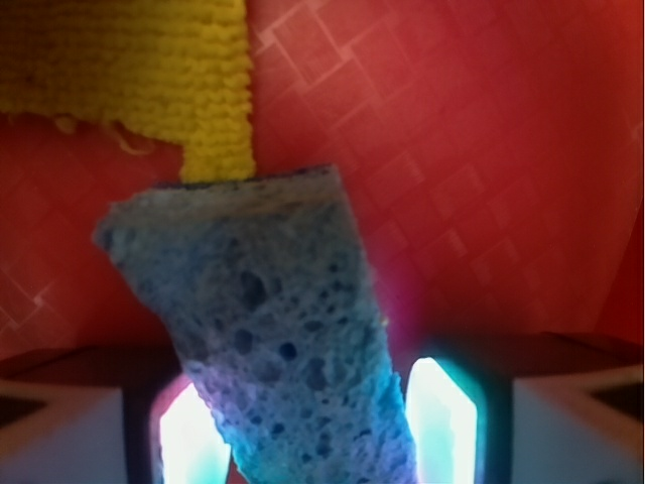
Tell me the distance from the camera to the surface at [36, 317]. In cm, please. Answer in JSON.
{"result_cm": 6.7}
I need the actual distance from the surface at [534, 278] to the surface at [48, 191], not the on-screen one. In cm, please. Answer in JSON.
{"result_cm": 10.5}
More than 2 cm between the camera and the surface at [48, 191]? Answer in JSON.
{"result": true}
